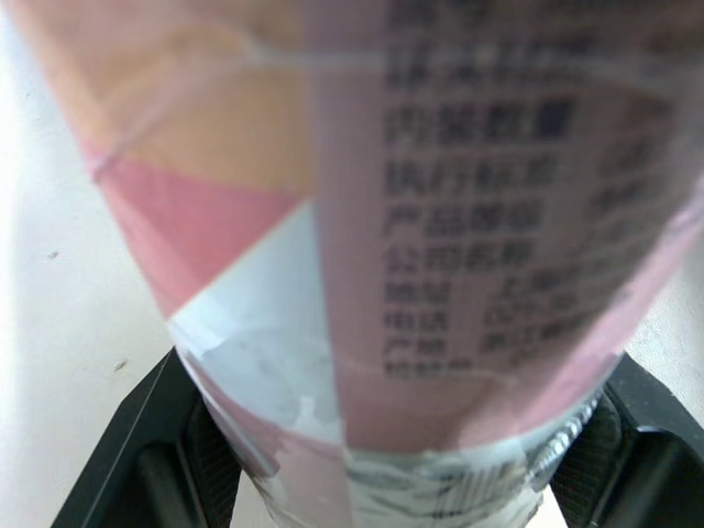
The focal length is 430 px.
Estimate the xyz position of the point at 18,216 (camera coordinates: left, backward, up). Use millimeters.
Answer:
(115, -147, 17)

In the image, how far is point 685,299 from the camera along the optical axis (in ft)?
0.354

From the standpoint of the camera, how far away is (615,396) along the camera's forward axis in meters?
0.063

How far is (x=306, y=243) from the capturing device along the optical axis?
0.046 meters

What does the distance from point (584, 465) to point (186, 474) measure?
0.061 m

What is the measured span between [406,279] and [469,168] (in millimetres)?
13

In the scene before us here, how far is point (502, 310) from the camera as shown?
0.049m

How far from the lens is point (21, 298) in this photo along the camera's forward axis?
13.8cm

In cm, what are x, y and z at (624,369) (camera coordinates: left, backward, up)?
(-4.2, -6.7, -1.6)

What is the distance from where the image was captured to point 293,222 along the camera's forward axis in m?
0.045

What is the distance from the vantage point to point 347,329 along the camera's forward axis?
4.9 cm

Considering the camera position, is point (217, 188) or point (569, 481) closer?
point (217, 188)

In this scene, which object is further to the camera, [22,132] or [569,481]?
[22,132]

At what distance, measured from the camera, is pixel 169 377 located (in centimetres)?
6.9

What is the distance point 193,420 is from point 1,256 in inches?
5.02

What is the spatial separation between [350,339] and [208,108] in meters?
0.029

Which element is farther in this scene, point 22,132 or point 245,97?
point 22,132
